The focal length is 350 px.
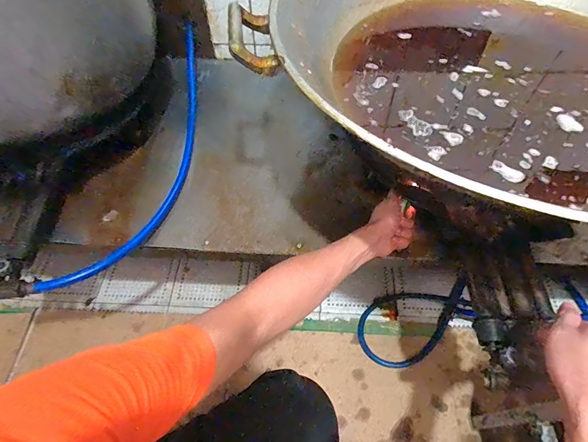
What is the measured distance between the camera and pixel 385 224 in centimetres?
57.5

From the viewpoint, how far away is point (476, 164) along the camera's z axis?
480mm

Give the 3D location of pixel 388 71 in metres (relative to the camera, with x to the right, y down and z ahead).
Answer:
(0.163, -0.257, 0.607)

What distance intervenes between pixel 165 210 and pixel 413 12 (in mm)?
656

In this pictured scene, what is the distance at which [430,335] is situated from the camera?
0.908m

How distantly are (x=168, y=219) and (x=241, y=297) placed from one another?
35.7 cm

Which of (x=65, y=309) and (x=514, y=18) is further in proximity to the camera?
(x=65, y=309)

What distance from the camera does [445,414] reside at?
0.805 metres

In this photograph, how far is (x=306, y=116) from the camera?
857mm

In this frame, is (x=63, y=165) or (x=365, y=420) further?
(x=365, y=420)

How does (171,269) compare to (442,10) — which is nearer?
(442,10)

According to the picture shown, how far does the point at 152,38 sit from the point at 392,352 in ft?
3.066

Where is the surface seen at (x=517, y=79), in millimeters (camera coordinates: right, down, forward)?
(375, -237, 591)

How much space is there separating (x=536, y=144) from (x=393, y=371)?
0.606 metres

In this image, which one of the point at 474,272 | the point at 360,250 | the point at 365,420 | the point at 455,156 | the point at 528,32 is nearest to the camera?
the point at 455,156

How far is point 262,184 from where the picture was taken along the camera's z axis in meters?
0.758

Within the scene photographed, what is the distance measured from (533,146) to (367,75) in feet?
0.903

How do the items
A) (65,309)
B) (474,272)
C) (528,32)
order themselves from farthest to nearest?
(65,309) > (528,32) > (474,272)

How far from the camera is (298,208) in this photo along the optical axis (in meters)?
0.727

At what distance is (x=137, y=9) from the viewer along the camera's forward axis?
72.0 cm

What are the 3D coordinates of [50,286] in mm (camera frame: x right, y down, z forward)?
(-401, 107, 579)

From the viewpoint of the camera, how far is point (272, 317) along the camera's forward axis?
431mm

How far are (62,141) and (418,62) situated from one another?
2.196 ft
